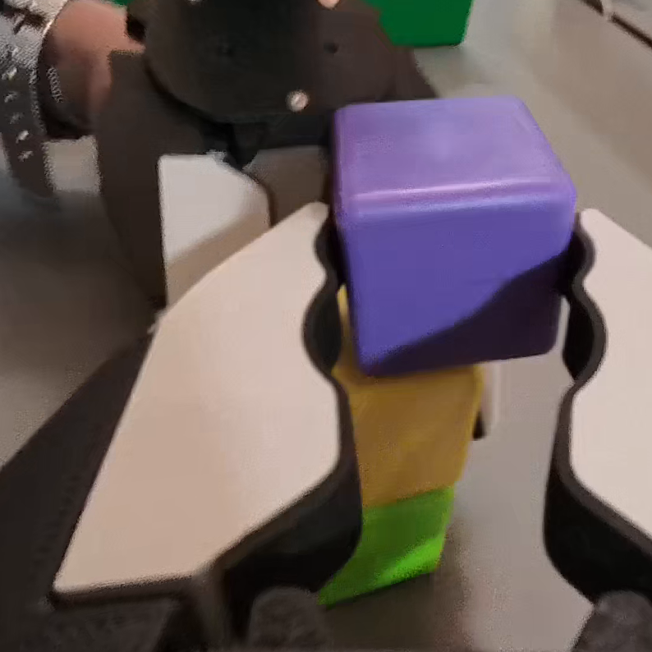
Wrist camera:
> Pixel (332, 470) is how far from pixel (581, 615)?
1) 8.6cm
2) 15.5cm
2
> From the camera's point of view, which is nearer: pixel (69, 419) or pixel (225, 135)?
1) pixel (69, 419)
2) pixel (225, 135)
1
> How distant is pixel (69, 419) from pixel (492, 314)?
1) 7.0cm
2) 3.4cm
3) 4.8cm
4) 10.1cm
1
